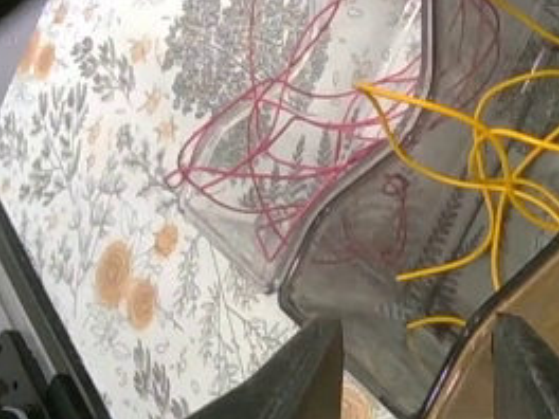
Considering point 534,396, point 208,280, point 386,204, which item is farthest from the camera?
point 208,280

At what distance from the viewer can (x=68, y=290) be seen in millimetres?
552

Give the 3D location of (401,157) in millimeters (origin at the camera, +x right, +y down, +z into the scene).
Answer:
(43, -18, 288)

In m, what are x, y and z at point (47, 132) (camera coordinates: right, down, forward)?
(-0.162, -0.055, 0.628)

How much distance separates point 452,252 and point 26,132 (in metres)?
0.430

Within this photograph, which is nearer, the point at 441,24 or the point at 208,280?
the point at 441,24

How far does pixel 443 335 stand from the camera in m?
0.309

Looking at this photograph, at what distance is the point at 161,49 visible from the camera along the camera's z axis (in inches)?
20.73

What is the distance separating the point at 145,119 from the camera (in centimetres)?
52.5

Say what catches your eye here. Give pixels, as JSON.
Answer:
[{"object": "yellow cables", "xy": [477, 164]}, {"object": "pink cables", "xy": [284, 79]}]

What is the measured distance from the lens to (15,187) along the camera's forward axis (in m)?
0.650

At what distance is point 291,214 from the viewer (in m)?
0.398

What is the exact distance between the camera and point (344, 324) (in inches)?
11.25

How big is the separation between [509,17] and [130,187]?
28.8 centimetres

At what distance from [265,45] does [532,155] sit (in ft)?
0.626

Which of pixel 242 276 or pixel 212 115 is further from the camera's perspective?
pixel 212 115

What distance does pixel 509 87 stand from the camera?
12.21 inches

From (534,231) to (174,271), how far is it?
22.9cm
